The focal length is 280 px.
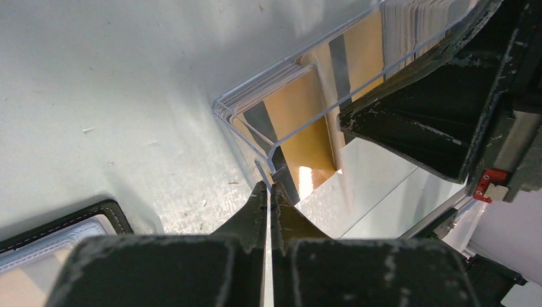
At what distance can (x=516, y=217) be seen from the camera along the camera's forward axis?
62.2 centimetres

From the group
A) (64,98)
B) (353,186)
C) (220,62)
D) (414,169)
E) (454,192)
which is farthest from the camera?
(454,192)

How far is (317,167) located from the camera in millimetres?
190

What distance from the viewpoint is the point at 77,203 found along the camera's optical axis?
135mm

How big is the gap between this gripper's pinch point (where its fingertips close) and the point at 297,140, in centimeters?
3.9

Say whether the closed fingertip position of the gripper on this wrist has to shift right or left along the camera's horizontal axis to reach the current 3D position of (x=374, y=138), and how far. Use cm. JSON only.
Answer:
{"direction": "right", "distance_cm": 6.5}

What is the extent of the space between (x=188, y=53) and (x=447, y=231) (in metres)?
0.576

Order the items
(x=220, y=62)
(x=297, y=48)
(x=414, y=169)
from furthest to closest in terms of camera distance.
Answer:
1. (x=414, y=169)
2. (x=297, y=48)
3. (x=220, y=62)

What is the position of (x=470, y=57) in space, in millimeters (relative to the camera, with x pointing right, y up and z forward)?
(82, 40, 113)

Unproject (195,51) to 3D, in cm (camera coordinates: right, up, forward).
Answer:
(-3.8, 5.0, 13.4)

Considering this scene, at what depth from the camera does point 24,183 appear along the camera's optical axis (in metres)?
0.119

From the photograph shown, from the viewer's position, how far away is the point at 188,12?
0.125 meters

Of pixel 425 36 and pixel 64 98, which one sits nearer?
pixel 64 98

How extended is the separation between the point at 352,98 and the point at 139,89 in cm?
13.9

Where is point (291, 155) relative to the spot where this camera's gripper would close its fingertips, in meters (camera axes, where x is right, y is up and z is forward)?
(0.013, 0.018, 0.020)

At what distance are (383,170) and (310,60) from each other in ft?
0.583

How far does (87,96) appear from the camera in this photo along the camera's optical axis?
117 millimetres

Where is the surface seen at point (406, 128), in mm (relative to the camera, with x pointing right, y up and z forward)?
(75, 14, 154)

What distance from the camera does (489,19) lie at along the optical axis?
0.102 meters

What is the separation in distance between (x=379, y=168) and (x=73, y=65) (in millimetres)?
270

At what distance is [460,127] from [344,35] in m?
0.088

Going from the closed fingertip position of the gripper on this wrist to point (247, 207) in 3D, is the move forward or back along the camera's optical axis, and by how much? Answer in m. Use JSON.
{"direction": "back", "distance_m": 0.044}

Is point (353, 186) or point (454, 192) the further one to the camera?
point (454, 192)

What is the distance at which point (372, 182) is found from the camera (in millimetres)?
295

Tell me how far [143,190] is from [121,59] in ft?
0.230

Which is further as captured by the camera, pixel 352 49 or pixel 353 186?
pixel 353 186

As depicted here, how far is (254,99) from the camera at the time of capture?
0.143 metres
